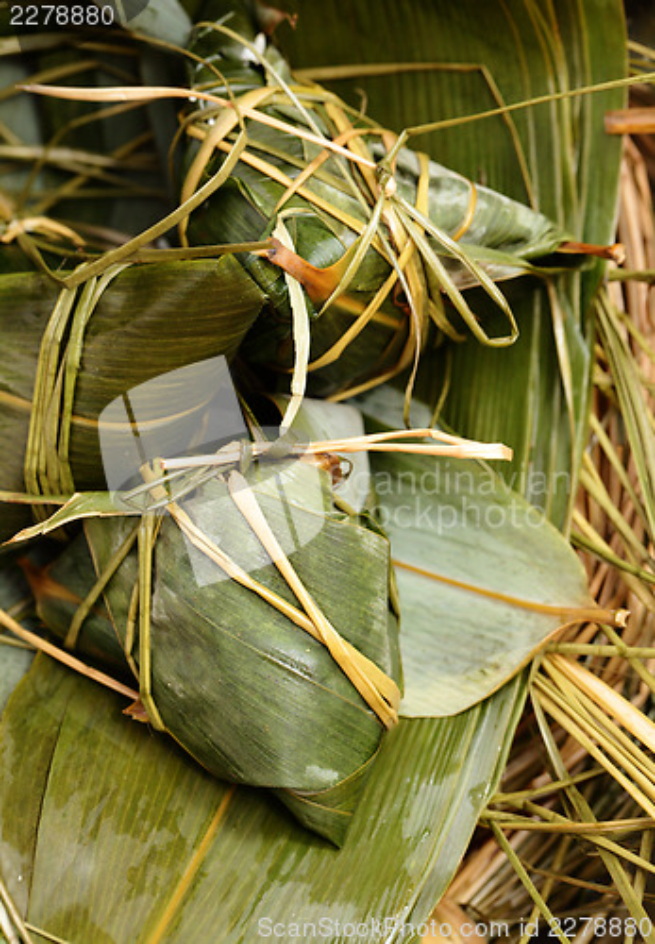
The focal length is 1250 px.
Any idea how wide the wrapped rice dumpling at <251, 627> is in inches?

2.8 inches wide.

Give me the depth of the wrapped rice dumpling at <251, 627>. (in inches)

Somewhere near 11.4 inches.

